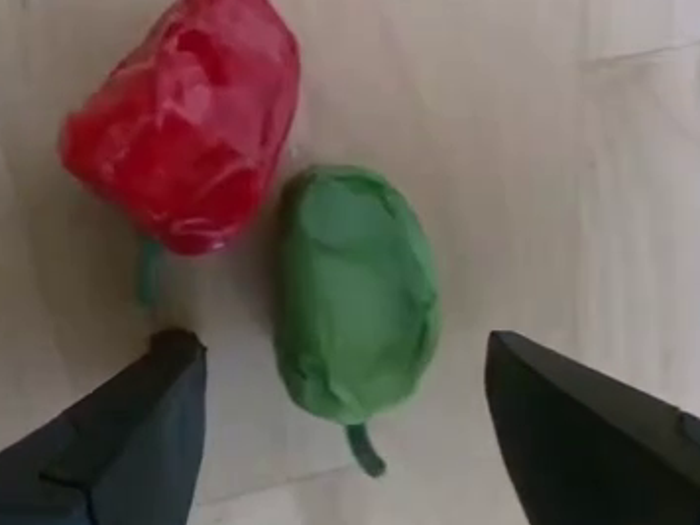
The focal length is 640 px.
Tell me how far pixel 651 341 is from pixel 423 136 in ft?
0.21

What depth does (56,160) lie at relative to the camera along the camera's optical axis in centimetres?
8.8

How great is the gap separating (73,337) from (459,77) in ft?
0.24

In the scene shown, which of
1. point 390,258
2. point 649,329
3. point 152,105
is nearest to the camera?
point 152,105

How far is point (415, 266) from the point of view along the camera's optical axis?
3.55 inches

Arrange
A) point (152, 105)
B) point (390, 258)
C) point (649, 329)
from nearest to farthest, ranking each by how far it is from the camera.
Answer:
point (152, 105) < point (390, 258) < point (649, 329)

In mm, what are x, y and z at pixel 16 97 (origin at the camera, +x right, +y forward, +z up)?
(-46, 84, 23)

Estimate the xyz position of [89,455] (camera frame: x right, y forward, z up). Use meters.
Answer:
(-0.026, 0.061, -0.019)

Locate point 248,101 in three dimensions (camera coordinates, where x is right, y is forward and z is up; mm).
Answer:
(-12, 73, 19)

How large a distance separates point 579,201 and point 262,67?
67 mm

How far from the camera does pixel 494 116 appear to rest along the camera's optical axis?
0.11 meters

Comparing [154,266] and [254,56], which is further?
[154,266]

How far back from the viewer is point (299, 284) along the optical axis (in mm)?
84

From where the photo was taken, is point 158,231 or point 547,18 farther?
point 547,18

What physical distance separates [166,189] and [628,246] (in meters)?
0.09

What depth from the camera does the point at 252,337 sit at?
0.348ft

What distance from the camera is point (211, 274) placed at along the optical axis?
0.10 metres

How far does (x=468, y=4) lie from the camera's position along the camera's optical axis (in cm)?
9.9

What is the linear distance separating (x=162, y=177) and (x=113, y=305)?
35 millimetres

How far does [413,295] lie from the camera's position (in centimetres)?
9.0

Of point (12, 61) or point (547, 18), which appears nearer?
point (12, 61)

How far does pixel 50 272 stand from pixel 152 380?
0.03m

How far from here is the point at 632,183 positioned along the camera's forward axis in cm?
11.8
